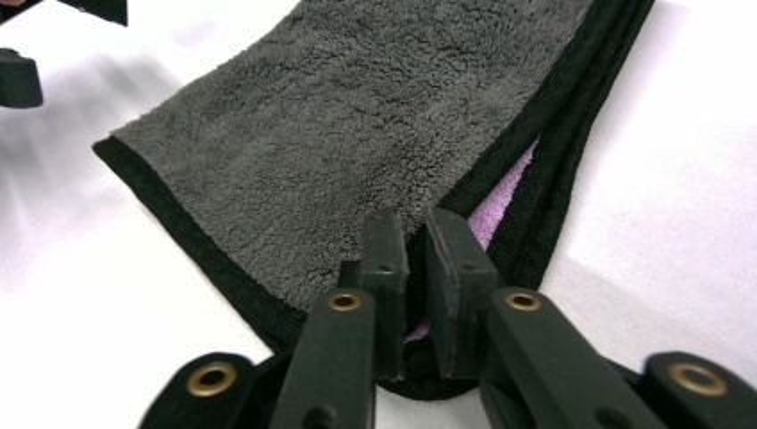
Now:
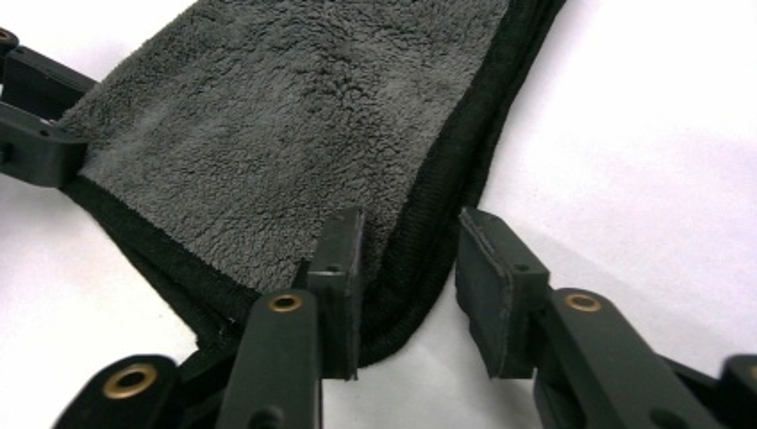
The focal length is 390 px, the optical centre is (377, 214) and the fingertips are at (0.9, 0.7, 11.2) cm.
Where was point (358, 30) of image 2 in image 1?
[415, 53]
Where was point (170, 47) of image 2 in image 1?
[234, 66]
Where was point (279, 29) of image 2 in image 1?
[338, 52]
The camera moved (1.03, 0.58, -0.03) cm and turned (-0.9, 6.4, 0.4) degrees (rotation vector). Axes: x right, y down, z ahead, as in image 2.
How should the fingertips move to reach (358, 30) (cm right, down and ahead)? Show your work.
Match in image 1: (415, 53)
Lens distortion: small
With the camera's turn undone = (415, 53) rotated by (0.9, -6.4, -0.4) degrees = (370, 46)
Parallax in y = 46 - 30 = 16 px
Pixels from centre = 46 - 214 = -168 px
Depth = (focal length · move down - pixels from centre · move ahead) / parallax = (390 · 0.58 - (-168) · (-0.03)) / 16 = (226.2 - 5.04) / 16 = 221.16 / 16 = 13.8 cm
Right of the camera = (x - centre x) · depth / focal length = (358 - 377) · 13.8 / 390 = -0.7 cm
Down from the camera = (y - centre y) · depth / focal length = (30 - 214) · 13.8 / 390 = -6.5 cm
From the fingertips = (right, down, depth) - fingertips = (-0.7, -6.5, 13.8) - (0.9, 0.7, 11.2) = (-1.6, -7.2, 2.6) cm
Would the fingertips close on that exact spot? no
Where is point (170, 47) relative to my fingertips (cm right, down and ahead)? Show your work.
Match in image 1: (234, 66)
Lens distortion: small, but the point shifts too little to triangulate reliably
Depth by eye ≈ 16.6 cm
Right of the camera = (x - centre x) · depth / focal length = (170 - 377) · 16.6 / 390 = -8.8 cm
Down from the camera = (y - centre y) · depth / focal length = (47 - 214) · 16.6 / 390 = -7.1 cm
From the fingertips = (right, down, depth) - fingertips = (-8.8, -7.1, 16.6) - (0.9, 0.7, 11.2) = (-9.7, -7.8, 5.4) cm
Would the fingertips close on that exact spot? no
